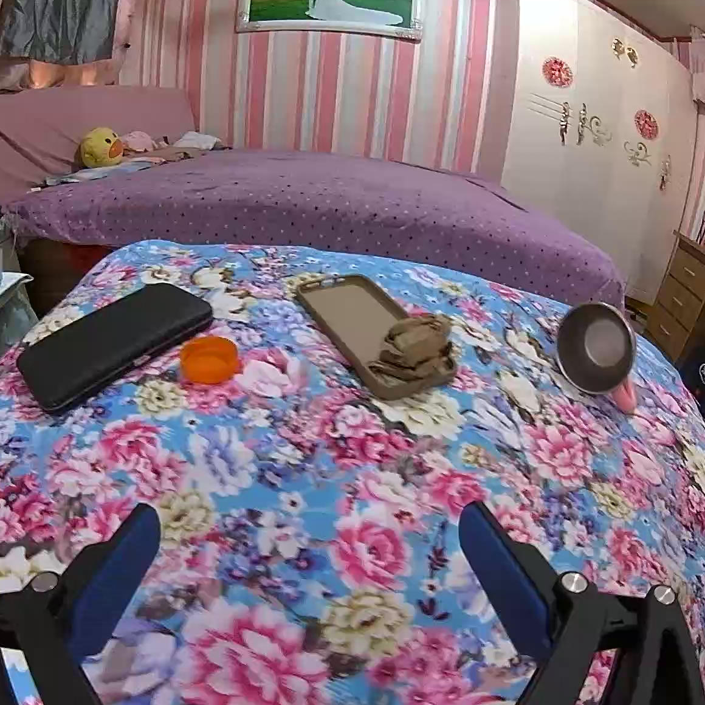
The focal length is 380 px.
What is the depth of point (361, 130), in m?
2.21
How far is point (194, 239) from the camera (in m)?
0.93
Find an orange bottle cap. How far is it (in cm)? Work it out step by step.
Position in the image: (209, 358)
Edge pixels: (179, 360), (241, 360)
Size in the image = 241 − 179 = 62 px
True size ≈ 4.2 cm
Distance = focal length × true size / size in the image = 380 × 4.2 / 62 = 25.7 cm
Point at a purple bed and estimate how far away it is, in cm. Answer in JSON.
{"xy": [307, 203], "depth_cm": 85.3}
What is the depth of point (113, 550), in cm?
8.1
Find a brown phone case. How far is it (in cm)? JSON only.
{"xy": [355, 319], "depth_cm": 30.5}
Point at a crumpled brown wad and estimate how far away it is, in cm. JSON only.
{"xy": [414, 346], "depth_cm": 22.8}
